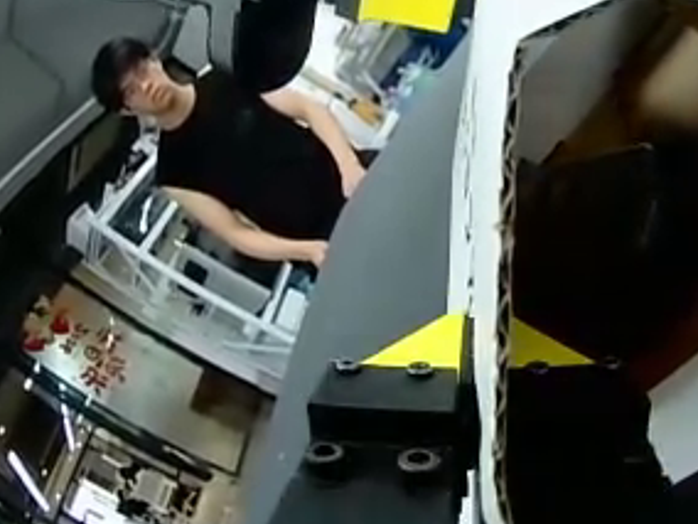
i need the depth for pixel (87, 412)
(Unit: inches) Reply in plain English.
From where the picture was taken, pixel (87, 412) is about 134.2 in away.
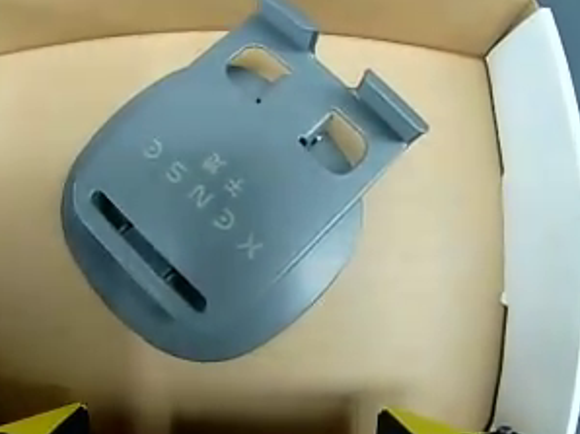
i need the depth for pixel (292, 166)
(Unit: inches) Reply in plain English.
From where the picture was taken, pixel (292, 166) is about 3.9 in away.
